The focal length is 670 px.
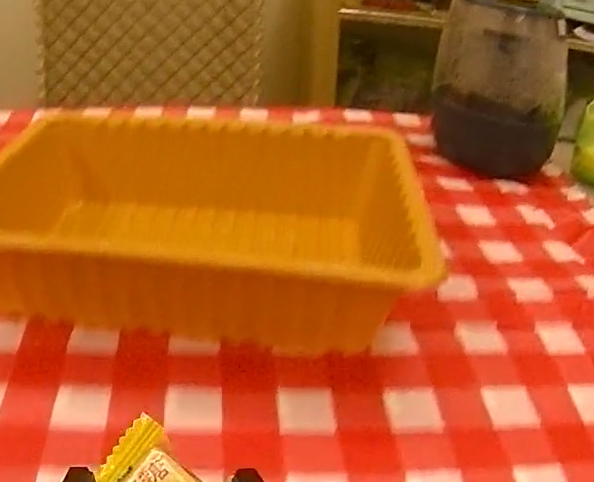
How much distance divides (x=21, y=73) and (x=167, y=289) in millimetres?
1303

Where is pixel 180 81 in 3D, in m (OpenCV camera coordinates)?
(-0.211, -0.303, 1.243)

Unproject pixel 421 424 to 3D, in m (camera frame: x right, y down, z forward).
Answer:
(0.063, 0.088, 0.322)

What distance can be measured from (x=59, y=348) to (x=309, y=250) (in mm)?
185

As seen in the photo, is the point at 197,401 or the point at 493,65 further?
the point at 493,65

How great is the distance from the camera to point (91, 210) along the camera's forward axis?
1.610 feet

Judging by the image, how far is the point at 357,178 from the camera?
1.607ft

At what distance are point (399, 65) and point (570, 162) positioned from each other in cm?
85.7

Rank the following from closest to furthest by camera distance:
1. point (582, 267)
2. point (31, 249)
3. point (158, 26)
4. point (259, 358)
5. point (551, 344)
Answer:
point (31, 249), point (259, 358), point (551, 344), point (582, 267), point (158, 26)

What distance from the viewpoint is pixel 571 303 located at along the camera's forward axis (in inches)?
16.74

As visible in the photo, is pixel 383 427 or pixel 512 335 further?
pixel 512 335

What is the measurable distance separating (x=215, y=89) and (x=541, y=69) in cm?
80.1

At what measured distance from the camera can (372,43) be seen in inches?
56.87

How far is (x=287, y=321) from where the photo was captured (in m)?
0.35

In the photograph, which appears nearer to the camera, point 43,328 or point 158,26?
point 43,328

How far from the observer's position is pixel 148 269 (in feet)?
1.07

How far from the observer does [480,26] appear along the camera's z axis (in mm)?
561

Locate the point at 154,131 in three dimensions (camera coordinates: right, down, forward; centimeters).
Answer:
(-10.3, -8.2, 48.7)

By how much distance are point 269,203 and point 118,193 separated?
114 mm

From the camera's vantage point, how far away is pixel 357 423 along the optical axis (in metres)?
0.32

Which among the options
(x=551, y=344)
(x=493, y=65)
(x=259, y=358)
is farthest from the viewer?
(x=493, y=65)

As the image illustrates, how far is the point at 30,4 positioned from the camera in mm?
1367

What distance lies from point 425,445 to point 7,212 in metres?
0.29
